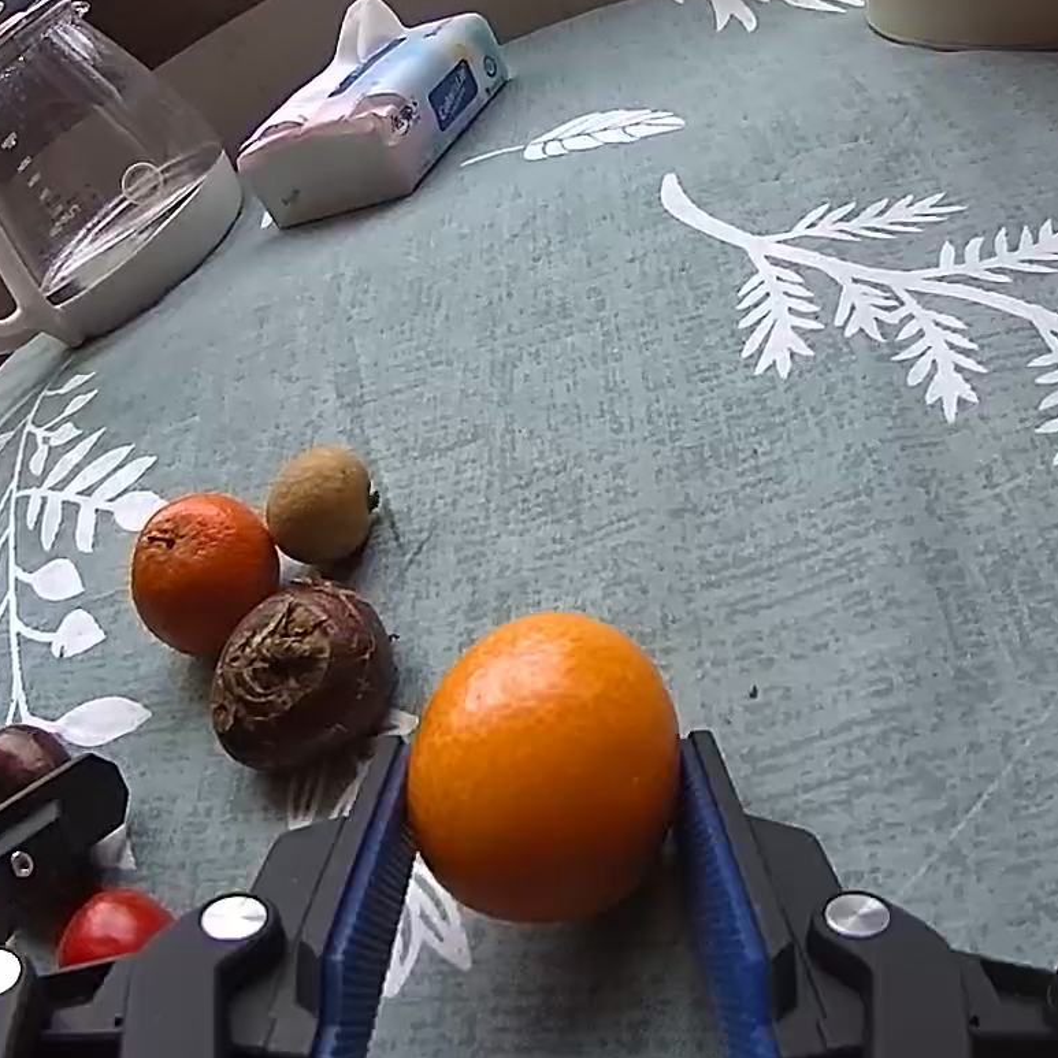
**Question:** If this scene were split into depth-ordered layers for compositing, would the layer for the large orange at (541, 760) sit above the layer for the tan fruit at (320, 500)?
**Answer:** Yes

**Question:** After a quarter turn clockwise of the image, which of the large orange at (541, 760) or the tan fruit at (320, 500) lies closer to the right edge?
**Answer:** The tan fruit

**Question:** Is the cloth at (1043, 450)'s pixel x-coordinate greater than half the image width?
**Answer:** Yes

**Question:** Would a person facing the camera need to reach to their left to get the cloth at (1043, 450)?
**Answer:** Yes

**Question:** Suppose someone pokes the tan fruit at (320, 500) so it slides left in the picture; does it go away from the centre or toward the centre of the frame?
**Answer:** Away from the centre

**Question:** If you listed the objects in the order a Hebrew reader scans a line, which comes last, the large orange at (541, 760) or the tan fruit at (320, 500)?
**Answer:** The tan fruit

